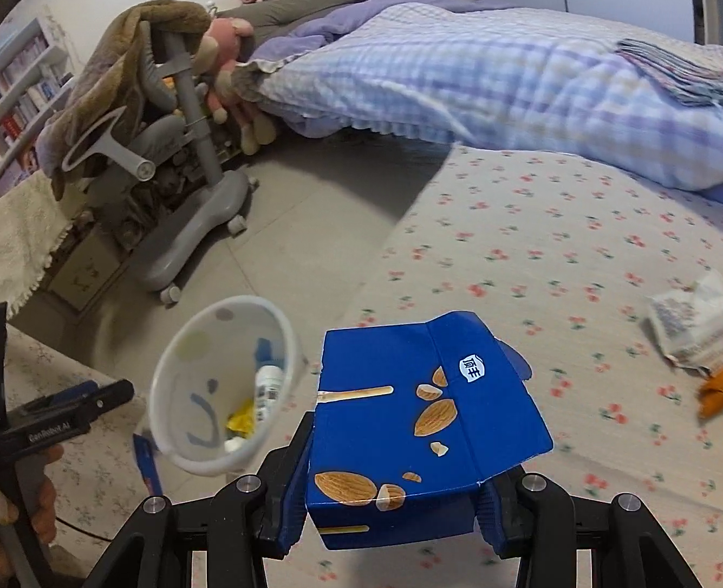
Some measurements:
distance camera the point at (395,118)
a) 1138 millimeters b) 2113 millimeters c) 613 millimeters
c
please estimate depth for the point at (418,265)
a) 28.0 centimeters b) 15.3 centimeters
a
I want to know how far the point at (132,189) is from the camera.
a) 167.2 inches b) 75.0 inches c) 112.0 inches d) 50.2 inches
d
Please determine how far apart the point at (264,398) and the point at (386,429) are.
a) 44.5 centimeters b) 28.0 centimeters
b
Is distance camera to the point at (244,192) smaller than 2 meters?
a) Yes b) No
a
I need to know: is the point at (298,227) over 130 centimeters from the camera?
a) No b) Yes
a
